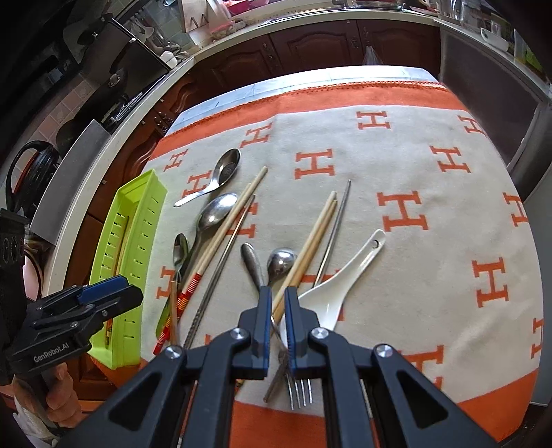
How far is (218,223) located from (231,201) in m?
0.031

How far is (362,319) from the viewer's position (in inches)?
5.95

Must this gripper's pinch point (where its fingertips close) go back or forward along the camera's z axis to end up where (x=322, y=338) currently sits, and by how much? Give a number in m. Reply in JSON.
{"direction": "back", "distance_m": 0.054}

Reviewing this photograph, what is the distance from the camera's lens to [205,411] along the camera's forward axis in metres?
0.041

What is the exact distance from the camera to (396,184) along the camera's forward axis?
0.189 metres

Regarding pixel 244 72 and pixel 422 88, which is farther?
pixel 244 72

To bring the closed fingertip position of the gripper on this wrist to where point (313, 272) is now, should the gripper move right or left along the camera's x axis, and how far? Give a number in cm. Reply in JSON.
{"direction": "right", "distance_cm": 3.1}

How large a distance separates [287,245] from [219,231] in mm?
82

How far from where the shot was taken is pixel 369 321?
14.8cm

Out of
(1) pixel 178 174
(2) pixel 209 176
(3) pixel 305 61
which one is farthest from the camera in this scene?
(3) pixel 305 61

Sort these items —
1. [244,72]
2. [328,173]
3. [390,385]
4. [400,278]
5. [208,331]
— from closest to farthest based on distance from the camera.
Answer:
[390,385], [400,278], [208,331], [328,173], [244,72]

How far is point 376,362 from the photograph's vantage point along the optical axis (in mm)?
60

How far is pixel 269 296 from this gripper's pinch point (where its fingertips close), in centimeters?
2.2

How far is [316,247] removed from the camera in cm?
19.0

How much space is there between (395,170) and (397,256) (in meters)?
0.099

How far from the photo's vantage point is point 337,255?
0.595ft

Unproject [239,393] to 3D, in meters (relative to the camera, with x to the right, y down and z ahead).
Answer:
(-0.034, 0.143, 0.152)

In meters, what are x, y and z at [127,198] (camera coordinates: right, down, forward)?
(-0.292, -0.076, 0.332)

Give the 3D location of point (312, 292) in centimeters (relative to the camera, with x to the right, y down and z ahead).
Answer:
(2.7, 4.3, 16.0)

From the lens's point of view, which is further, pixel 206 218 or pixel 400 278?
pixel 206 218

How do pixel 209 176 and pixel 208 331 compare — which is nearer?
pixel 208 331

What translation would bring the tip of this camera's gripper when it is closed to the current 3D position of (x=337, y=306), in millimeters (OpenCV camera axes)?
(47, 19, 31)

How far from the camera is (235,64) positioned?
69.3cm

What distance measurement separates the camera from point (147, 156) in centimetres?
53.6

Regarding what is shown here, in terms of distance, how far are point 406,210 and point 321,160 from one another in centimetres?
11.3

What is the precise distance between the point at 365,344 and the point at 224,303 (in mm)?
136

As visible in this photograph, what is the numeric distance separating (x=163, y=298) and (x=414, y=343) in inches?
10.56
